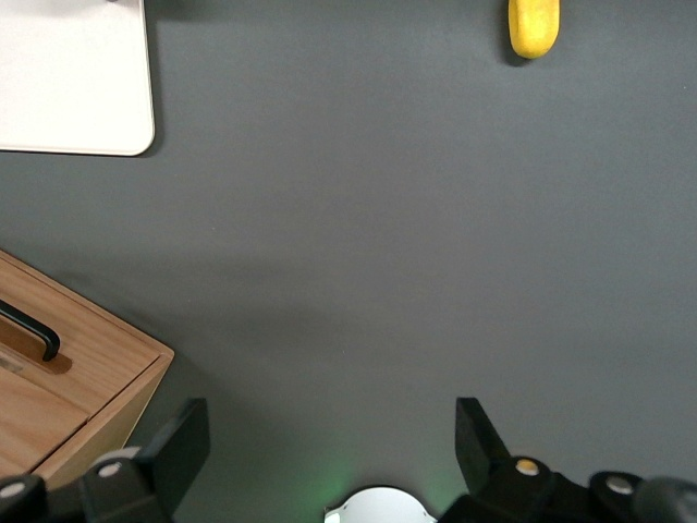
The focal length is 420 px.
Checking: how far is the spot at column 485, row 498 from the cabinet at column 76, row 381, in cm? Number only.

51.9

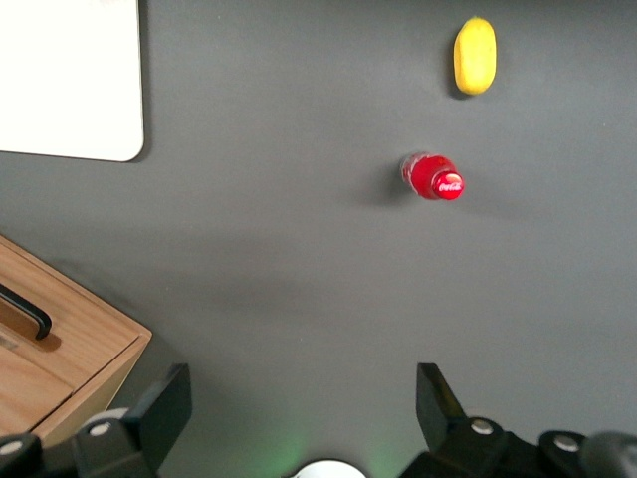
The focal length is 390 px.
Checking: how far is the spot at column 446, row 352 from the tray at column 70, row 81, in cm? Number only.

68.1

